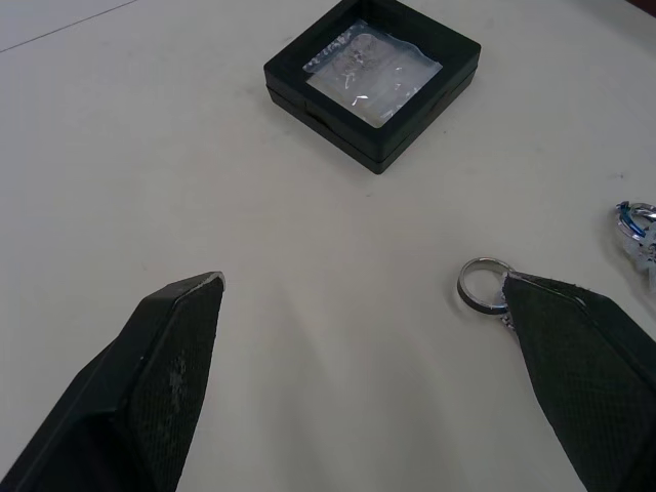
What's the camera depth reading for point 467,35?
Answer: 199 millimetres
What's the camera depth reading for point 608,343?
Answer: 64 millimetres
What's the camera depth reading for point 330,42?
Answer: 189 millimetres
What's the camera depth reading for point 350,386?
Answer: 137 millimetres
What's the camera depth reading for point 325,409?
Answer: 134 millimetres
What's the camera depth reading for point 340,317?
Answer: 147 millimetres
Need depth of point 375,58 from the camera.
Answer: 189 millimetres
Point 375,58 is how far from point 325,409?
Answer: 154 millimetres
